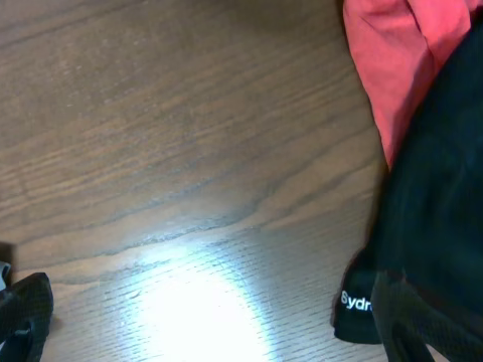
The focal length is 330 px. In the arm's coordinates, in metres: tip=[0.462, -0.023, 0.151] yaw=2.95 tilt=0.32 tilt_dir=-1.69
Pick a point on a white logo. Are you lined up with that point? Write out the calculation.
White logo: at (360, 303)
Spot straight below the gripper: (215, 203)
Offset right in the image ≈ 0.112 m
Offset up in the image ≈ -0.077 m
Image right, in the arm's axes = (cos(yaw), sin(yaw)) = (cos(2.95), sin(2.95)) = (-0.982, 0.190)
Image up, in the arm's axes = (-sin(yaw), cos(yaw)) = (-0.190, -0.982)
Move = offset right × image right + offset up × image up = 0.112 × (-0.982, 0.190) + (-0.077) × (-0.190, -0.982) = (-0.095, 0.097) m
Target = tip + move = (0.462, -0.023) + (-0.095, 0.097) = (0.367, 0.074) m
Distance to move = √((-0.095)² + 0.097²) = 0.136 m
Lined up (within 0.02 m)? 0.136 ≥ 0.02, so no
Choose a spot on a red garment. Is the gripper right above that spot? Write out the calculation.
Red garment: at (406, 33)
Spot straight below the gripper: (215, 203)
Offset right in the image ≈ 0.130 m
Offset up in the image ≈ 0.121 m
Image right, in the arm's axes = (cos(yaw), sin(yaw)) = (cos(2.95), sin(2.95)) = (-0.982, 0.190)
Image up, in the arm's axes = (-sin(yaw), cos(yaw)) = (-0.190, -0.982)
Move = offset right × image right + offset up × image up = 0.130 × (-0.982, 0.190) + 0.121 × (-0.190, -0.982) = (-0.151, -0.094) m
Target = tip + move = (0.462, -0.023) + (-0.151, -0.094) = (0.311, -0.117) m
Distance to move = √((-0.151)² + (-0.094)²) = 0.178 m
Lined up (within 0.02 m)? 0.178 ≥ 0.02, so no
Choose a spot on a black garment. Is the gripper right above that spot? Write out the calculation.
Black garment: at (446, 242)
Spot straight below the gripper: (215, 203)
Offset right in the image ≈ 0.167 m
Offset up in the image ≈ -0.026 m
Image right, in the arm's axes = (cos(yaw), sin(yaw)) = (cos(2.95), sin(2.95)) = (-0.982, 0.190)
Image up, in the arm's axes = (-sin(yaw), cos(yaw)) = (-0.190, -0.982)
Move = offset right × image right + offset up × image up = 0.167 × (-0.982, 0.190) + (-0.026) × (-0.190, -0.982) = (-0.159, 0.057) m
Target = tip + move = (0.462, -0.023) + (-0.159, 0.057) = (0.303, 0.034) m
Distance to move = √((-0.159)² + 0.057²) = 0.169 m
Lined up (within 0.02 m)? 0.169 ≥ 0.02, so no
